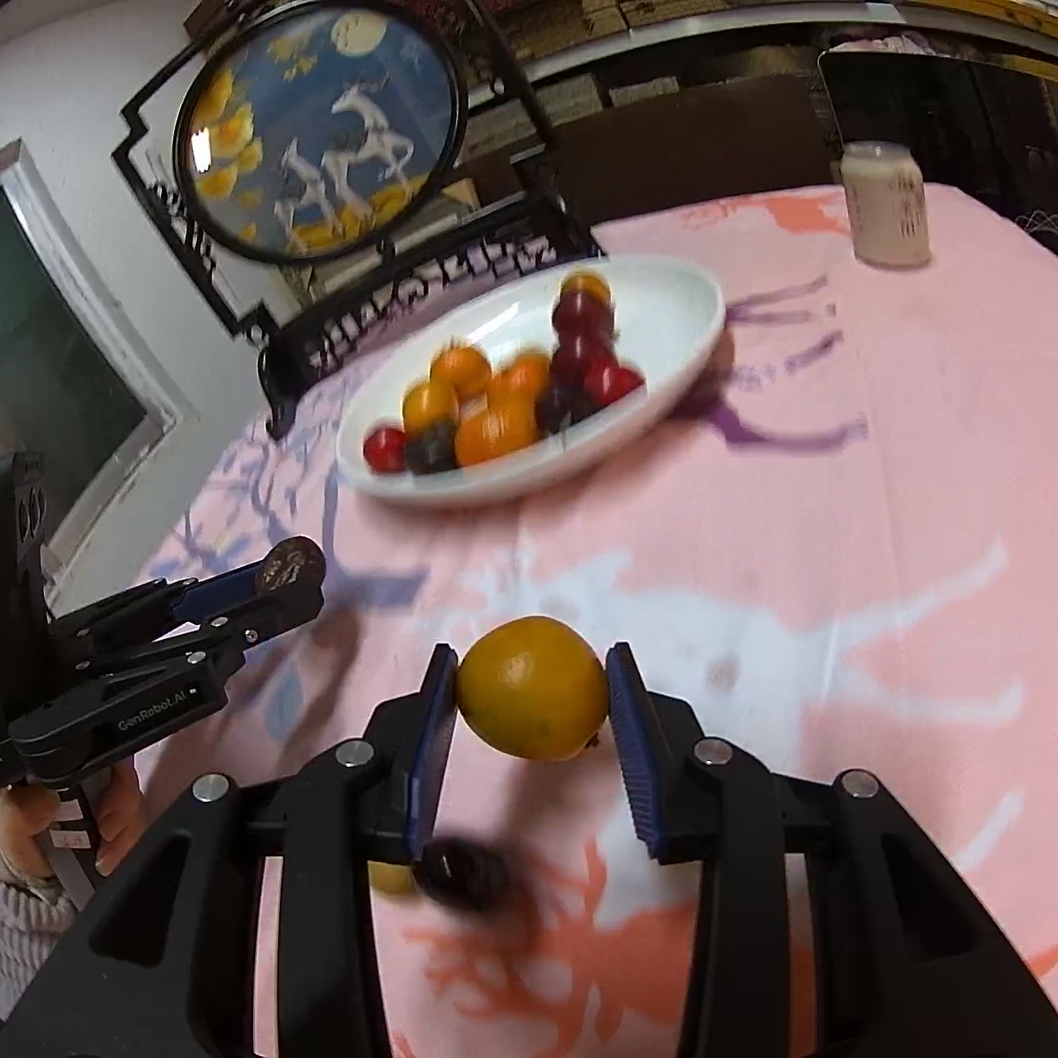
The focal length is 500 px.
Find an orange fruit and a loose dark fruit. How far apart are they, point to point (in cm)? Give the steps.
Orange fruit: pixel (533, 688), depth ≈ 10.7 cm
Loose dark fruit: pixel (466, 876), depth ≈ 11.3 cm
Gap in the image plane ≈ 6.2 cm
Depth gap = 11.3 − 10.7 = 0.6 cm
Straight-line distance = √(gap in the image plane² + depth gap²) = √(6.2² + 0.6²) = 6.2 cm
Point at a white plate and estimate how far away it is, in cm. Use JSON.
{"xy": [666, 310], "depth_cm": 29.3}
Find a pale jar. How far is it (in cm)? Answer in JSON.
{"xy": [887, 204], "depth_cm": 22.1}
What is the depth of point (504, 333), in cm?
37.5
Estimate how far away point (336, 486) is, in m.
0.332
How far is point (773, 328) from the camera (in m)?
0.254
